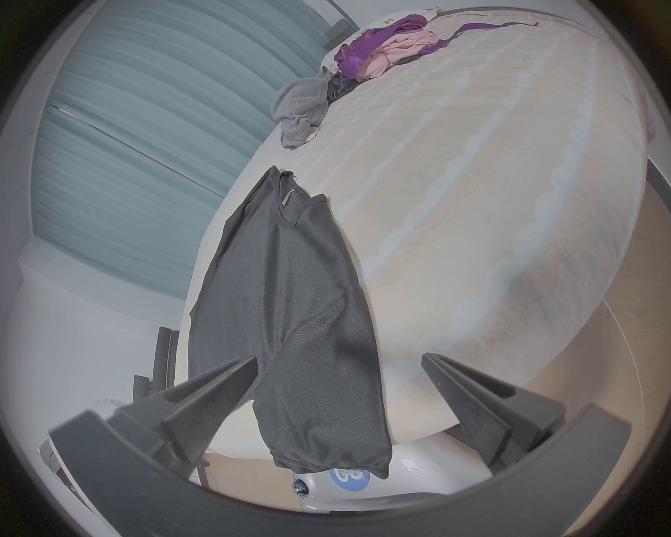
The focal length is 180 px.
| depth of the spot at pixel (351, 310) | 5.2 inches |
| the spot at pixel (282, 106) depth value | 14.0 inches |
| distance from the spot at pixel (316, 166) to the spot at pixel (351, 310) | 10.1 inches |
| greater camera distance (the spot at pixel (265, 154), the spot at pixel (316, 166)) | the spot at pixel (265, 154) |
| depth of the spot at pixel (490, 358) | 2.9 inches |
